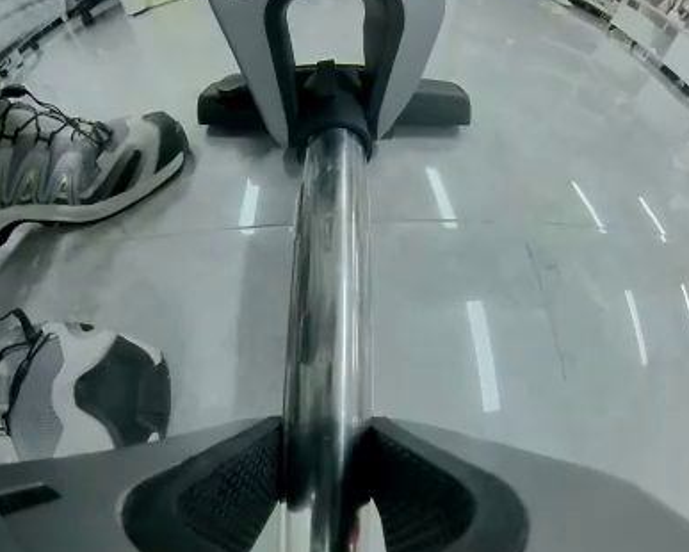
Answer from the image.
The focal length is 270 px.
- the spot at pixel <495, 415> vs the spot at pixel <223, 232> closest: The spot at pixel <495, 415>.
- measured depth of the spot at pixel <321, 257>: 10.5 cm.
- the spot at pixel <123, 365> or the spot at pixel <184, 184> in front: The spot at pixel <123, 365>.
